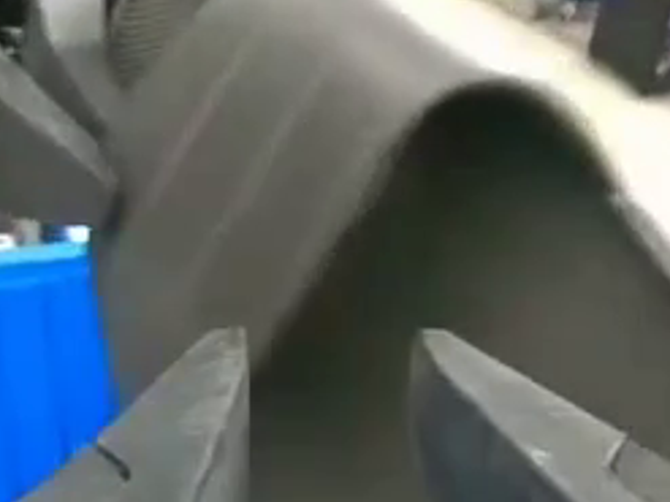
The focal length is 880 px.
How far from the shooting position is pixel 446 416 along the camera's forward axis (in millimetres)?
96

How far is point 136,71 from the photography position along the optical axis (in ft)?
0.599

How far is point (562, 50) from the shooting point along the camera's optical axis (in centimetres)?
379.8

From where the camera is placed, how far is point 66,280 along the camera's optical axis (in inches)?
18.40

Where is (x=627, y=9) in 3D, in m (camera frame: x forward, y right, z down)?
(3.447, 1.121, -0.932)

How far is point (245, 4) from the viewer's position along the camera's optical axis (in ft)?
0.519

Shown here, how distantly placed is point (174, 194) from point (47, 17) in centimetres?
5.8

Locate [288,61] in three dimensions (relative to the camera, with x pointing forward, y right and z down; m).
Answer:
(0.146, -0.008, -0.032)

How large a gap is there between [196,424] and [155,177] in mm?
95

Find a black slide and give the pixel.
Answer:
(435, 248)

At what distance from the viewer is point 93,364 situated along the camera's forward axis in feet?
1.640

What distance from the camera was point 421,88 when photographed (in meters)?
0.128

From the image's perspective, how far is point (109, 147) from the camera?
0.178m
